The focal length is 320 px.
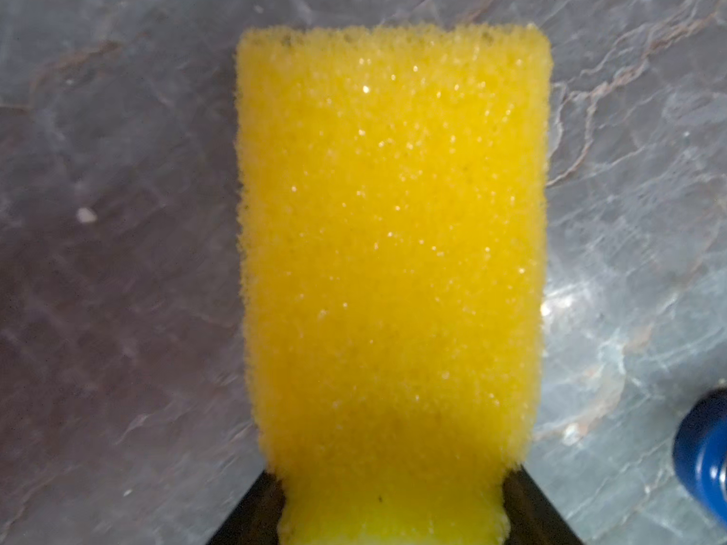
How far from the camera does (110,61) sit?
9.6 cm

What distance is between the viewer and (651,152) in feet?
0.279

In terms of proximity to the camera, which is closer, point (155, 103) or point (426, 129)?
point (426, 129)

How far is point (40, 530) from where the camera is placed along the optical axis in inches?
4.55

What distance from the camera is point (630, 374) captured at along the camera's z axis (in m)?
0.093

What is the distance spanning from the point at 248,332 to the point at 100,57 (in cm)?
8.2

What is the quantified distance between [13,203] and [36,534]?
0.100m

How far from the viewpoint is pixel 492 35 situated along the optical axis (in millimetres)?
85

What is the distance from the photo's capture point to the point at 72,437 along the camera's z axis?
11.1 cm

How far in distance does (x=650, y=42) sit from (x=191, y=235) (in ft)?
0.457

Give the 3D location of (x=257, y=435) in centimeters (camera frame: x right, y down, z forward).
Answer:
(-3.3, 4.8, 10.5)

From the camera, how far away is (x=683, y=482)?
0.093 metres

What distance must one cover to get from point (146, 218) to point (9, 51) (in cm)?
5.4

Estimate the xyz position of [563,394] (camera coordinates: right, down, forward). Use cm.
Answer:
(6.2, 3.5, 9.5)

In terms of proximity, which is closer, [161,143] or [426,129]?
[426,129]

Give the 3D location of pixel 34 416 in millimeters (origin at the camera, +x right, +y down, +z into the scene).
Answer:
(-102, 42, 111)

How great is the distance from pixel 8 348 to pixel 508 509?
5.84 inches

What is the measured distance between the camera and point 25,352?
10.8cm

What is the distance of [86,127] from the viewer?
9.8cm

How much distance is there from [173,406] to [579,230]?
0.437 ft

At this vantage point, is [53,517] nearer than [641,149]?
No
